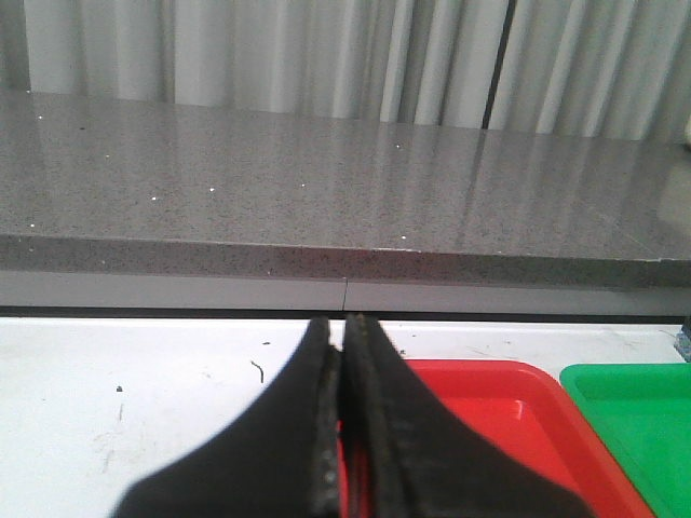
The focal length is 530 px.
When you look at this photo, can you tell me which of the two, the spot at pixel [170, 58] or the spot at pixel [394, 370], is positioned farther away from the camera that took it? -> the spot at pixel [170, 58]
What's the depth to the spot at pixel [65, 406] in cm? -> 45.6 centimetres
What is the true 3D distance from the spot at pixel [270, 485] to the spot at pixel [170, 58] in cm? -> 119.9 centimetres
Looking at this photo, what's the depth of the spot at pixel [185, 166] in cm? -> 77.1 centimetres
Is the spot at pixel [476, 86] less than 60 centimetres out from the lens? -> nope
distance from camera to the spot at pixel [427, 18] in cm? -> 113.8 centimetres
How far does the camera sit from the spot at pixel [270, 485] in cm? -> 6.0 centimetres
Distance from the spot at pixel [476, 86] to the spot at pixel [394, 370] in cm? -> 119.0 centimetres
